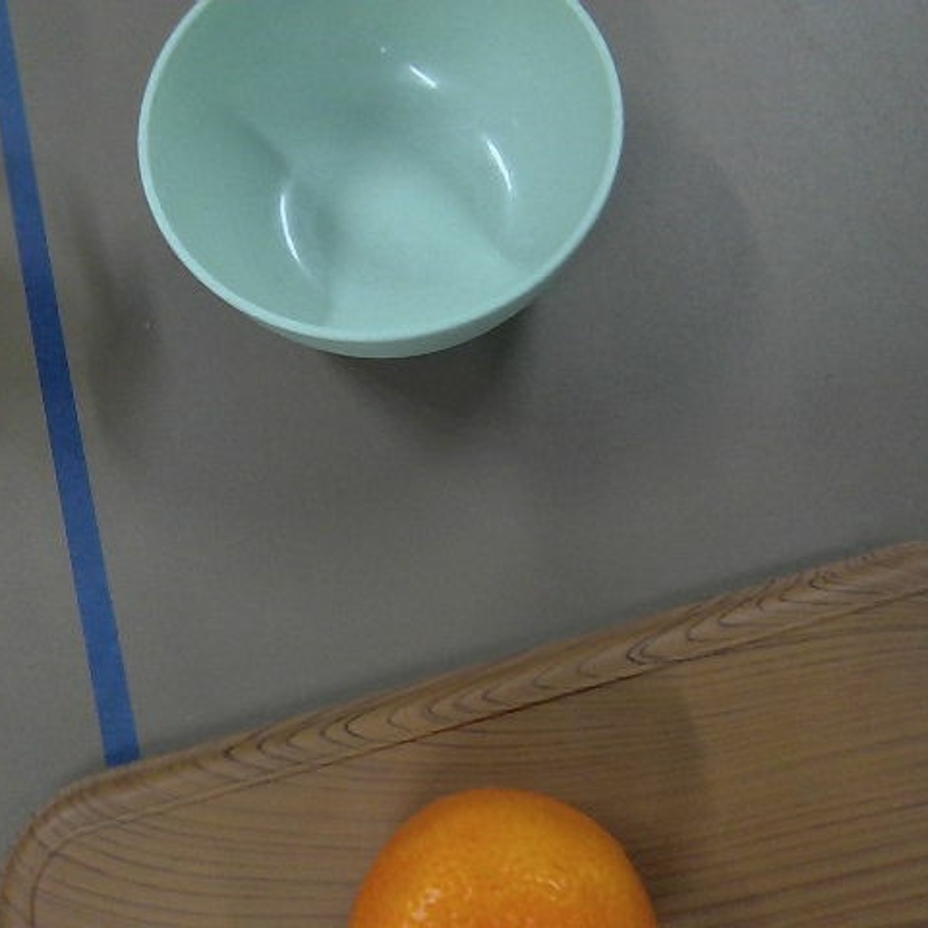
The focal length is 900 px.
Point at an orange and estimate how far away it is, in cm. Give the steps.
Position in the image: (486, 859)
Endpoints: (376, 858), (627, 858)
Apparent span = 627 − 376 = 251 px
Physical span ≈ 5.6 cm
Distance from the camera = focal length × physical span / apparent span = 900 × 5.6 / 251 = 20.1 cm
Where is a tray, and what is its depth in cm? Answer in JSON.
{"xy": [820, 745], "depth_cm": 23.9}
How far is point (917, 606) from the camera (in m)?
0.249
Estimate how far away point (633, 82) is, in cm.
31.3
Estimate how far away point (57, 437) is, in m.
0.288
